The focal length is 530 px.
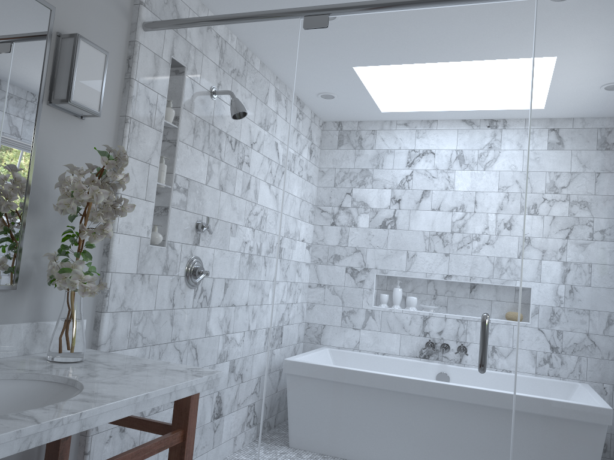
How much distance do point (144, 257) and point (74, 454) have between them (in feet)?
10.1

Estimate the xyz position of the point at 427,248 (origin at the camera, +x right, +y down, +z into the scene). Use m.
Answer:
(1.36, 0.21, 6.03)

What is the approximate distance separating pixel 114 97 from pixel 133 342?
2981 mm

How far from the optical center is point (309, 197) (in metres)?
6.62

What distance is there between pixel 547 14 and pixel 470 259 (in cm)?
272

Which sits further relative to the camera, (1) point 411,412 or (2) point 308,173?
(2) point 308,173

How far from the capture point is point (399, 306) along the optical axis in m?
5.82

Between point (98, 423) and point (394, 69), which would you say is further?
point (394, 69)

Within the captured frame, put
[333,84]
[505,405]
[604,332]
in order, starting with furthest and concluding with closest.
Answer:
[333,84]
[604,332]
[505,405]

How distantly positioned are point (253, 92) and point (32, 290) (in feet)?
16.2

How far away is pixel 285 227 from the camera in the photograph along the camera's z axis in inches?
240

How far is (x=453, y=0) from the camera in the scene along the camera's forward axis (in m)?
1.82

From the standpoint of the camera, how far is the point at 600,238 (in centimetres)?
574

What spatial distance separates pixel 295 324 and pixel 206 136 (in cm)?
229

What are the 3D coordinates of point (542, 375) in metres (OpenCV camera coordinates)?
(2.31, 1.43, 5.21)

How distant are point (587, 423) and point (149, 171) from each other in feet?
15.2

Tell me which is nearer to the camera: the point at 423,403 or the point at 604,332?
the point at 423,403

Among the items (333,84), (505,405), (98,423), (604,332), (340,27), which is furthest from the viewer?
(333,84)

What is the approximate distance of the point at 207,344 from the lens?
192 inches

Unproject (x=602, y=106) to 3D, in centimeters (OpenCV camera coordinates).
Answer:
(343, -143, 617)

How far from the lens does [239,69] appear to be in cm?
641

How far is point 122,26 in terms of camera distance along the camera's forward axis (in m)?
2.20

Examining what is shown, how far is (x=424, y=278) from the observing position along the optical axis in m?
5.87
